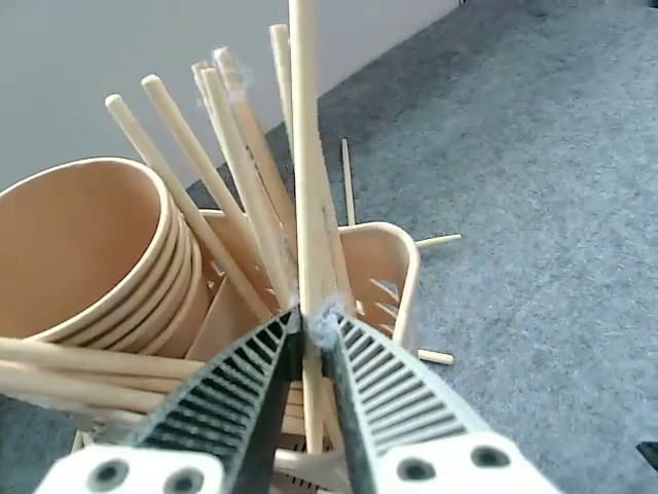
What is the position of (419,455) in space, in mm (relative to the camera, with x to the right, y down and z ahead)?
(15, 34, 76)

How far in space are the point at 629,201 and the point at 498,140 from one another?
0.374 feet

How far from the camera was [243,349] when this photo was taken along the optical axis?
0.370 feet

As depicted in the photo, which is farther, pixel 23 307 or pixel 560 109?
pixel 560 109

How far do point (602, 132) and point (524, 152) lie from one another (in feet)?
0.213

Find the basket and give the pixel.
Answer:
(402, 270)

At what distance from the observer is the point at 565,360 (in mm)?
267

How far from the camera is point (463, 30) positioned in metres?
0.534

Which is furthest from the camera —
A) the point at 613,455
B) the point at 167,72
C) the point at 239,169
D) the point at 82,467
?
the point at 167,72

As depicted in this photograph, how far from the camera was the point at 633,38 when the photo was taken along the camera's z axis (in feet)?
1.507

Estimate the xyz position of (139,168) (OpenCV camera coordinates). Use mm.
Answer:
(-64, -26, 157)

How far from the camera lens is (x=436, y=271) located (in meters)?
0.325

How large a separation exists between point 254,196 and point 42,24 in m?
0.266

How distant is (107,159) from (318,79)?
0.366 m

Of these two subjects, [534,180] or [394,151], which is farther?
[394,151]

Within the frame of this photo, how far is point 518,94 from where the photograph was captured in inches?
17.22

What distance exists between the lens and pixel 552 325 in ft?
0.927

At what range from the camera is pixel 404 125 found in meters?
0.441
